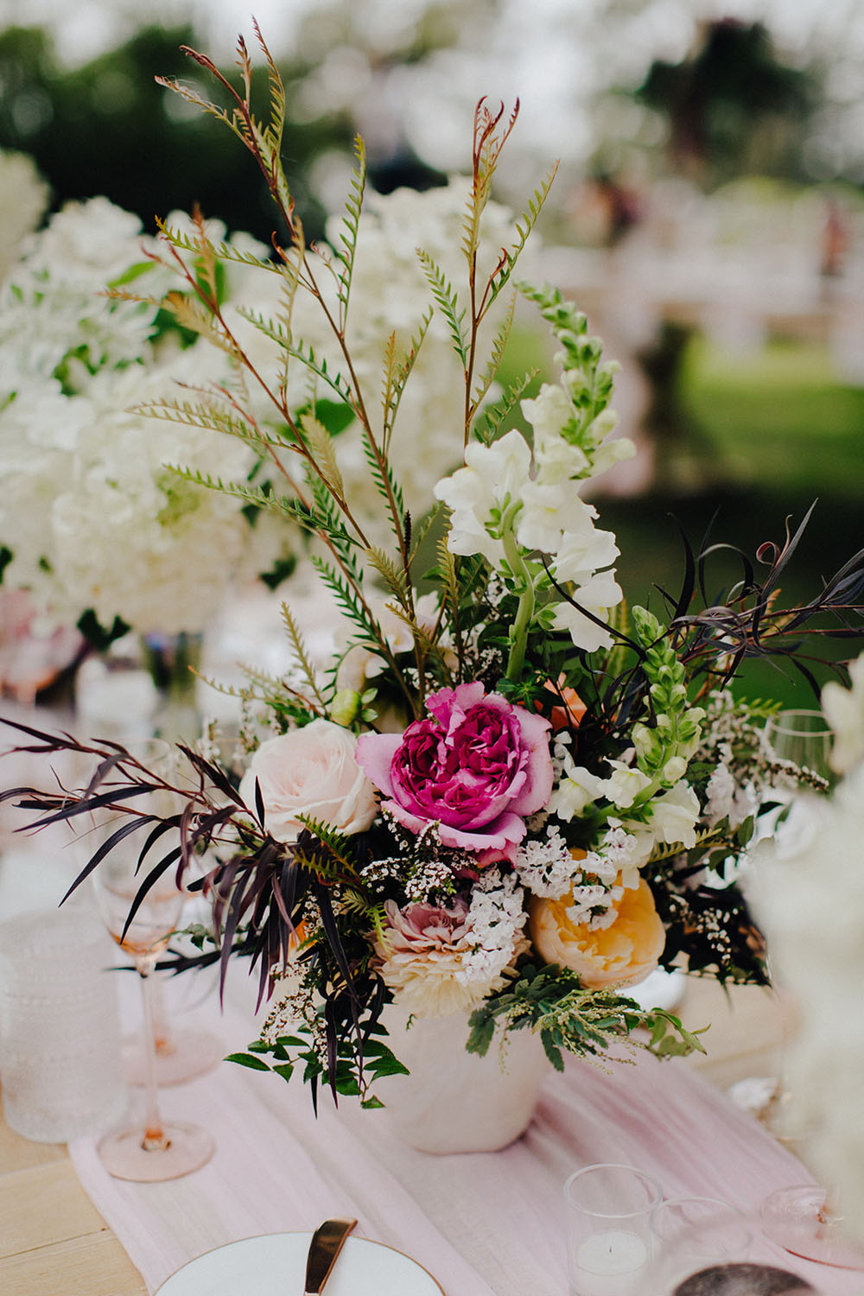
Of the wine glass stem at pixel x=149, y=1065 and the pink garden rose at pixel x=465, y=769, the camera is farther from the wine glass stem.
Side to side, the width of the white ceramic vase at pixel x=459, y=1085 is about 7.8 centimetres.
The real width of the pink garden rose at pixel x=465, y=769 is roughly 8.6 centimetres.
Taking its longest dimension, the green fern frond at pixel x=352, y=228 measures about 8.5 centimetres.
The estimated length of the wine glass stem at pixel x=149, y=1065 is 9.8 centimetres.
